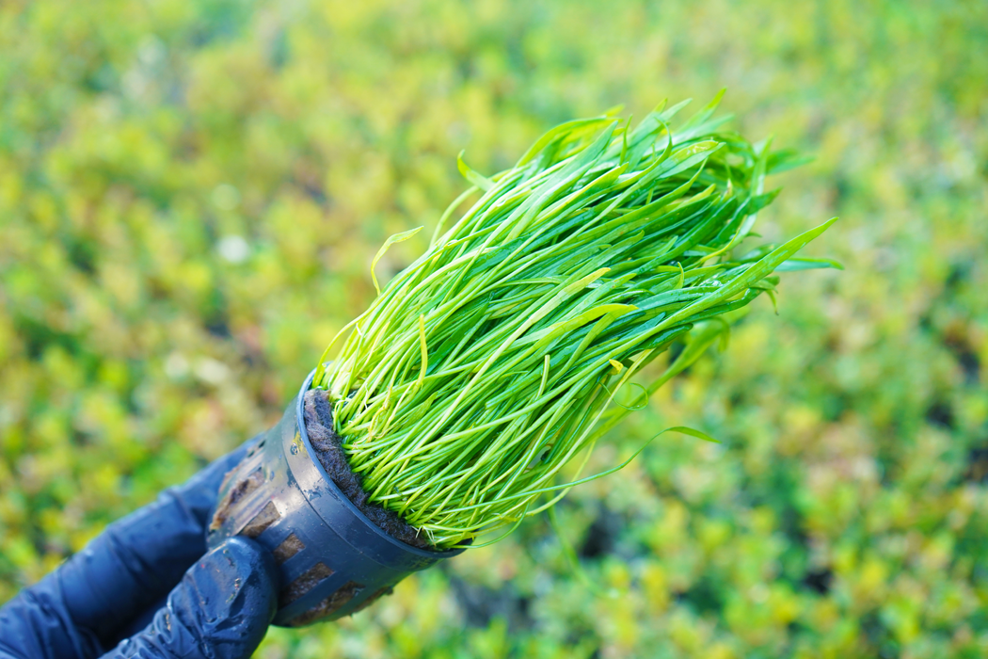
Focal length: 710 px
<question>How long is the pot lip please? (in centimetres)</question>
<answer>That's around 6.7 cm.</answer>
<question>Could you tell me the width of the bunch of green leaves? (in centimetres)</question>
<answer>About 10.6 cm across.</answer>
